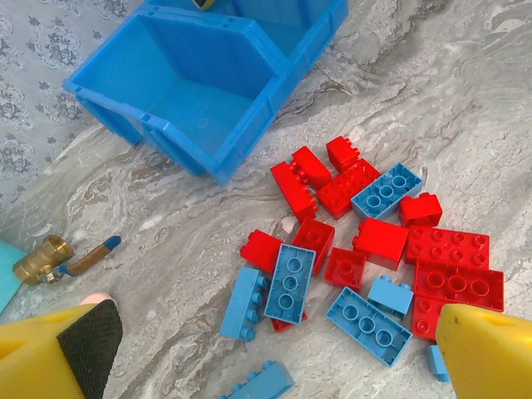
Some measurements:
Input: Moving the big blue brick at pixel (291, 282) only sideways to close the gap with the small blue brick at pixel (377, 201), does it go right or left? Answer in JSON.
Output: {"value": "right"}
Input: If every pixel's x were replaced by width minus x, which side would the small blue brick at pixel (377, 201) land on, left or right? Answer in JSON.
Output: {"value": "left"}
